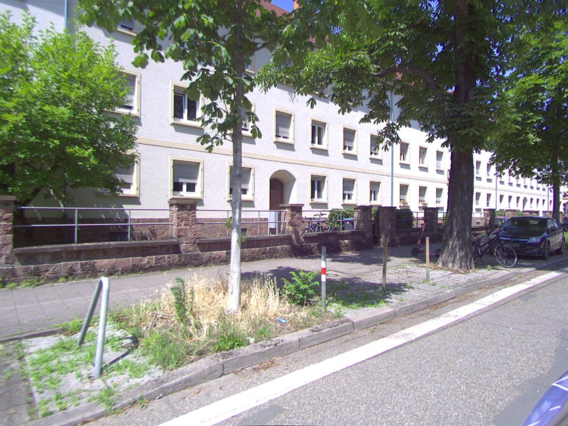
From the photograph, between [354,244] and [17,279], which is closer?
[17,279]

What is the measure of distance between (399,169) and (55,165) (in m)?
21.6

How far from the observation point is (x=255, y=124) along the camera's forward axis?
16.5ft

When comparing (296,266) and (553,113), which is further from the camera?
(553,113)

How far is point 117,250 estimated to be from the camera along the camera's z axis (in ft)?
24.7

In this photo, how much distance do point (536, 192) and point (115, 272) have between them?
5333 centimetres

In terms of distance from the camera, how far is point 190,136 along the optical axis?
49.3 feet

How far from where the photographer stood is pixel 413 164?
1050 inches

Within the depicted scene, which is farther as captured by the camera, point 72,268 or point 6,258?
point 72,268

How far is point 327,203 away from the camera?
20559 millimetres

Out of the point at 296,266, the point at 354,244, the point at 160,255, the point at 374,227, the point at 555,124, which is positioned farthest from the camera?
the point at 555,124

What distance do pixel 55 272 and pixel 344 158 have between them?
17.3 metres

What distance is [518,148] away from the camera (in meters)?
17.5

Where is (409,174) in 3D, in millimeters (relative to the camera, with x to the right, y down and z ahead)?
(9289, -2762, 26265)

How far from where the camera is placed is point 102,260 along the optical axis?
23.9 ft

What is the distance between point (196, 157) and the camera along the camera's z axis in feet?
49.8

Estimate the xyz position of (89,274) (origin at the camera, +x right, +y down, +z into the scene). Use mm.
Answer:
(-3934, 1205, 7114)

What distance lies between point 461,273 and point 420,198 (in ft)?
68.3

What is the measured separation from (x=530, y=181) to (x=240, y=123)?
167 feet

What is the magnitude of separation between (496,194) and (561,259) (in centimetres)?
2940

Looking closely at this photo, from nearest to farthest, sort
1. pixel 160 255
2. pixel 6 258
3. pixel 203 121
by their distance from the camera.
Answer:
pixel 203 121, pixel 6 258, pixel 160 255

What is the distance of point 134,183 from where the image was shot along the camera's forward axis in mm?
13529

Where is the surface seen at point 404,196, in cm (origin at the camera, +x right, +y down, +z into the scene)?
(887, -119, 2613)
